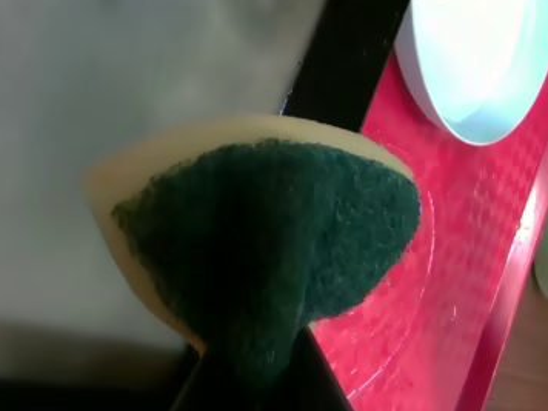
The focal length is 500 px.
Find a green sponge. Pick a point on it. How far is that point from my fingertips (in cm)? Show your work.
Where the fingertips would meet: pixel (260, 350), depth ≈ 9.5 cm
Green sponge: pixel (270, 227), depth ≈ 7.6 cm
Forward = object depth - fingertip depth = 7.6 - 9.5 = -1.9 cm
Right of the fingertips ≈ 0.2 cm
Down from the fingertips ≈ -2.6 cm
Straight-line distance = √(forward² + right² + down²) = √((-1.9)² + 0.2² + (-2.6)²) = 3.2 cm
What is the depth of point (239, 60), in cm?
19.8
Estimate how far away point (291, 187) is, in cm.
7.7
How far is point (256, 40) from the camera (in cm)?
20.2
